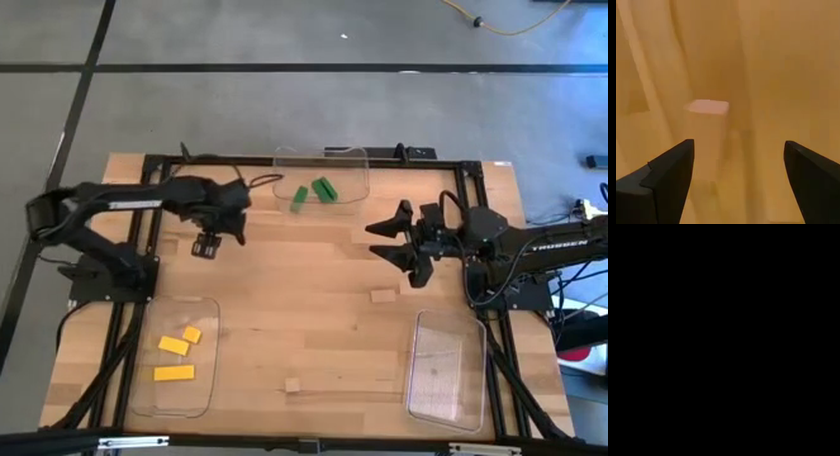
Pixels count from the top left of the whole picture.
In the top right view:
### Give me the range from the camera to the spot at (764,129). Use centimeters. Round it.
roughly 18 cm

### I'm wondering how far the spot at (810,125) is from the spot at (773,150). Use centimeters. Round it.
roughly 4 cm

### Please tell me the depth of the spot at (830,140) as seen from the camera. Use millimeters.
roughly 170 mm

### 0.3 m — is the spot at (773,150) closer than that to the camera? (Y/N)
Y

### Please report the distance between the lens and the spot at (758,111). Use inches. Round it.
roughly 7 in

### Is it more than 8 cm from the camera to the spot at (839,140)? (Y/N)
Y

